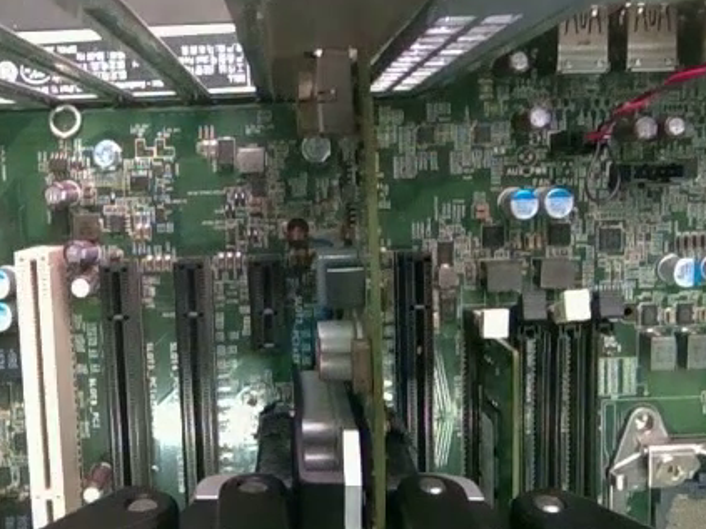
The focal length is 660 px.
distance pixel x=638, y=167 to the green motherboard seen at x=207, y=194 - 12 cm
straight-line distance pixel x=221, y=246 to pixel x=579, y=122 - 11 cm
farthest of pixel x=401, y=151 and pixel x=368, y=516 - pixel x=401, y=151
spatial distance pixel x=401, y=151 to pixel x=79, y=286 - 10 cm
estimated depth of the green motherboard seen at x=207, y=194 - 18 cm
